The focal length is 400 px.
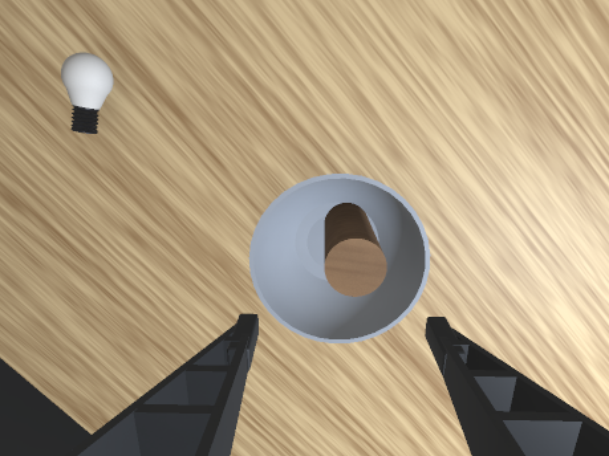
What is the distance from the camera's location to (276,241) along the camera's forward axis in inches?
11.35

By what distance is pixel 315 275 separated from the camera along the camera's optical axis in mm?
308

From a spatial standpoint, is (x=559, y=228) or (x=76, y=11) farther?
(x=559, y=228)

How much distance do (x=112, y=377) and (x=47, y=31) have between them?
274 millimetres

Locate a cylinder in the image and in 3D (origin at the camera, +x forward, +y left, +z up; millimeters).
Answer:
(352,252), at (206, -25, -13)

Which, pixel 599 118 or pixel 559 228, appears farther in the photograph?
pixel 559 228

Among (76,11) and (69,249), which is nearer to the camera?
(76,11)

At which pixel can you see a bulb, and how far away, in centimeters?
(86, 89), 25.8 centimeters

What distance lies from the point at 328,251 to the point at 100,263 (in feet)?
0.68

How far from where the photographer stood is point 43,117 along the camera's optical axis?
0.29 metres

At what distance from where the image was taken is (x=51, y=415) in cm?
48.0

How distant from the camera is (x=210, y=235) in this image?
1.013 feet

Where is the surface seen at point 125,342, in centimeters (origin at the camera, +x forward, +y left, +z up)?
(33.8, 15.0, -9.7)

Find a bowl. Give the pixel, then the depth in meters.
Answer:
(300, 260), 0.305 meters

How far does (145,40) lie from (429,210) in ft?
0.77

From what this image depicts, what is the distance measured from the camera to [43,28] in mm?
275

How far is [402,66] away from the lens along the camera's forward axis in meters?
0.27

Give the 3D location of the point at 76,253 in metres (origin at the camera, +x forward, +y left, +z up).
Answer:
(0.318, 0.181, -0.021)

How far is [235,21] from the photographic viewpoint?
267mm

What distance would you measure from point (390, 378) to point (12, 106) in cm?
35.8
